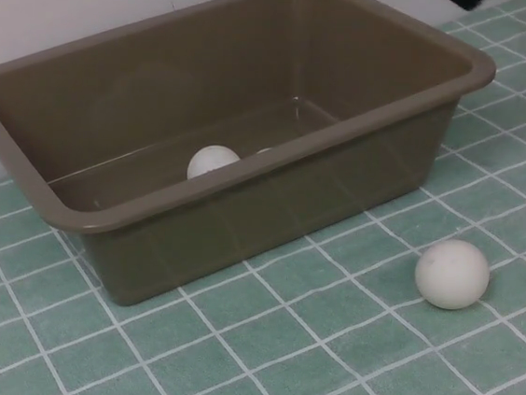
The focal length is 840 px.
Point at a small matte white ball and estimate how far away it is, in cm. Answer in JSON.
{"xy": [452, 274], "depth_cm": 47.6}
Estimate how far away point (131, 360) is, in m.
0.50
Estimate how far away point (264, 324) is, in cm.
50.7
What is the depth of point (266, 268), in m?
0.55
